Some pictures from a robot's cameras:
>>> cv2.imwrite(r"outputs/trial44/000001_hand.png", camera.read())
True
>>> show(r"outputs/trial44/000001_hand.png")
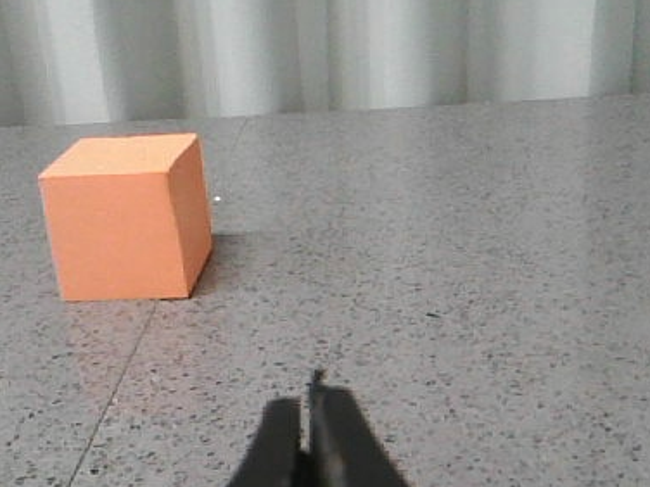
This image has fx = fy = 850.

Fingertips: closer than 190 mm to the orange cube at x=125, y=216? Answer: Nope
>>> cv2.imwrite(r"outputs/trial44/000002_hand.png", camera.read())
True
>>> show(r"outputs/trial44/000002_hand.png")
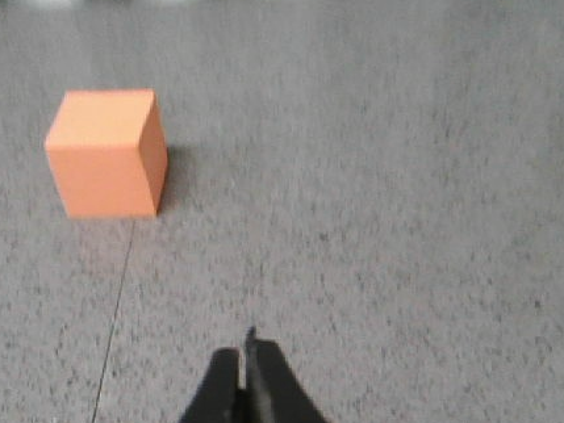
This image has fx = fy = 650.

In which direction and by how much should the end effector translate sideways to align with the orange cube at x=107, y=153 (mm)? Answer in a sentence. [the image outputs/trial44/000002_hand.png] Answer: The left/right displacement of the orange cube at x=107, y=153 relative to the tool tip is 84 mm to the left.
